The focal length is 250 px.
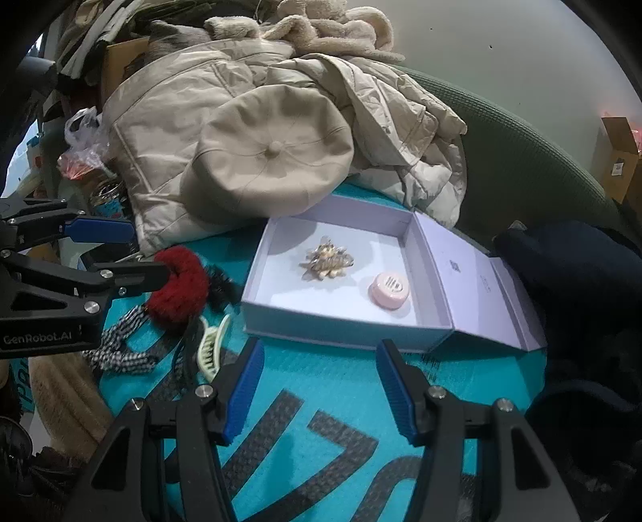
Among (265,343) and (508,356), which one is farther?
(508,356)

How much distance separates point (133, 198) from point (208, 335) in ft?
1.012

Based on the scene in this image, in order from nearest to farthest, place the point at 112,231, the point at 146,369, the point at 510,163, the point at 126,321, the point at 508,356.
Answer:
the point at 112,231 → the point at 146,369 → the point at 126,321 → the point at 508,356 → the point at 510,163

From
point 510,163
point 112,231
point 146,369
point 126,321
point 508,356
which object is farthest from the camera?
point 510,163

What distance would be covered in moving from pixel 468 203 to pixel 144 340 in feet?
2.197

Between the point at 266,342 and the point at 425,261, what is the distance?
239mm

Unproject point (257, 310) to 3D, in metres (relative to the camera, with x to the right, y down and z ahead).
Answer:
(-0.059, 0.032, 0.229)

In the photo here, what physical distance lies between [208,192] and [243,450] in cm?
28.7

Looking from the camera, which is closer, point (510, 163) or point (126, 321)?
point (126, 321)

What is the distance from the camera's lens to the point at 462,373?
26.4 centimetres

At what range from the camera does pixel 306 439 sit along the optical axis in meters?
0.195

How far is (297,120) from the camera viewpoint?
1.047 feet

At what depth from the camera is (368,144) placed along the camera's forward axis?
1.237ft

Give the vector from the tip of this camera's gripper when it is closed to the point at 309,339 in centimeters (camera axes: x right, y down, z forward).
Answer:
(-1.2, 3.1, 13.6)

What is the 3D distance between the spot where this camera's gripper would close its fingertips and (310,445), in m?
0.135

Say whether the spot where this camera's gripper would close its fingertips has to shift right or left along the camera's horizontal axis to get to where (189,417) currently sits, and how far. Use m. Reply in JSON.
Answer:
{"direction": "left", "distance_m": 0.041}

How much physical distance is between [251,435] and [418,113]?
0.598 meters

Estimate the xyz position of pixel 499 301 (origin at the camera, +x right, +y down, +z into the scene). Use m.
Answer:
(0.306, 0.041, 0.334)

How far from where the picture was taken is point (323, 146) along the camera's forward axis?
33.0 cm

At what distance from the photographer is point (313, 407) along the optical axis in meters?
0.218

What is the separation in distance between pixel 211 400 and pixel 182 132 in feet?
1.379

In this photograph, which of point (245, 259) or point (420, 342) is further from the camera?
point (245, 259)

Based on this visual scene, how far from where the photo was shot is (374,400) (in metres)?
0.232

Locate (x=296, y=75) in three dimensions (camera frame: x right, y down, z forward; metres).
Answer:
(-0.041, -0.361, 0.329)

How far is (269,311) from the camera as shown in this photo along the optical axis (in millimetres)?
229

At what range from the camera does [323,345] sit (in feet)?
0.875

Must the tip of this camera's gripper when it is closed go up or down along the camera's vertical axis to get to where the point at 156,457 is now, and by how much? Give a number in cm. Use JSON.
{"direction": "down", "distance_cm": 1.9}
